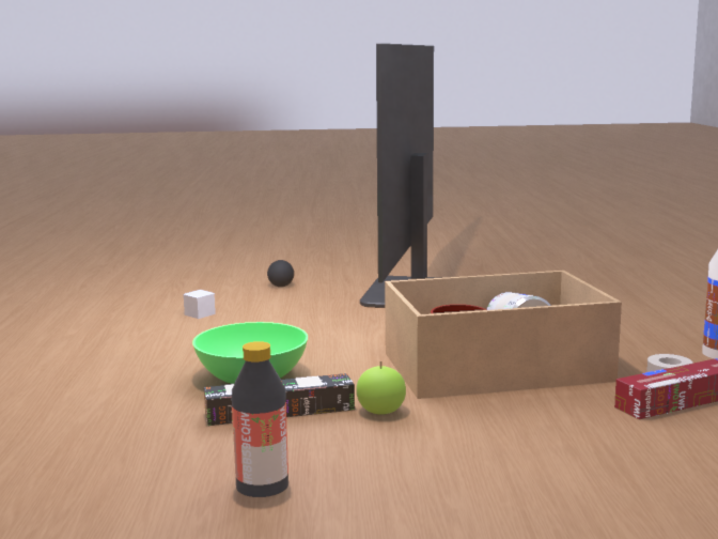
Report the depth value at the bottle seen at <260, 425>. No need to be exact. Say it as you would aloud. -> ninety-six centimetres
Report the depth value at the box seen at <677, 388>. No need to be exact. Say it as you would aloud. -> one hundred nineteen centimetres
Report the depth value at the ball seen at <280, 273>. No need to be exact. Say it as you would aloud. -> one hundred eighty-three centimetres
Report the depth value at pixel <565, 229>. No need to be exact. Say it as you would aloud. -> two hundred forty-three centimetres
Report the depth value at pixel <405, 362>. No need to be exact. Say it as you would aloud. -> one hundred thirty-one centimetres
Report the depth value at the bowl seen at <244, 334>. No need to be exact. Say it as you would aloud. -> one hundred forty-one centimetres
How much farther from the camera is pixel <379, 292> than pixel <443, 310>? No need to be exact. Say it as you would aloud. -> forty-three centimetres
